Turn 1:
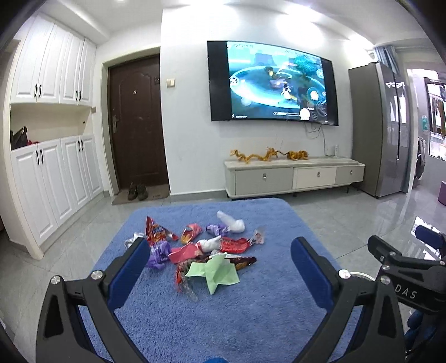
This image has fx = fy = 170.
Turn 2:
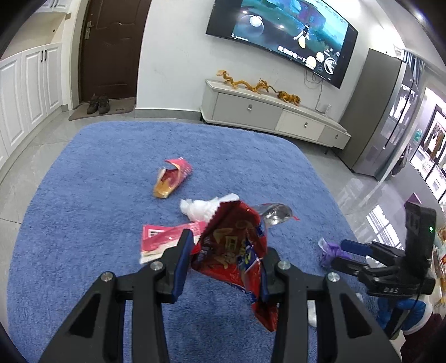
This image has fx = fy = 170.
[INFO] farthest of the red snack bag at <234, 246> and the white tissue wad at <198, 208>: white tissue wad
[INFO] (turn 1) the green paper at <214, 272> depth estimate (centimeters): 28
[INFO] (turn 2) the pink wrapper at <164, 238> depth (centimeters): 16
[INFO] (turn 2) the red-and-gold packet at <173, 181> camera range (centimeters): 23
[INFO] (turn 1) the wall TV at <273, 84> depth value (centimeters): 145
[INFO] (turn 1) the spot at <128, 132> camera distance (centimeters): 211
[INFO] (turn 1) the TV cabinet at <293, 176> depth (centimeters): 158
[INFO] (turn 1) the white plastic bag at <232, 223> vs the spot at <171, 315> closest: spot at <171, 315>
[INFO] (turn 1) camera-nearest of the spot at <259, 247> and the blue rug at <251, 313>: blue rug at <251, 313>
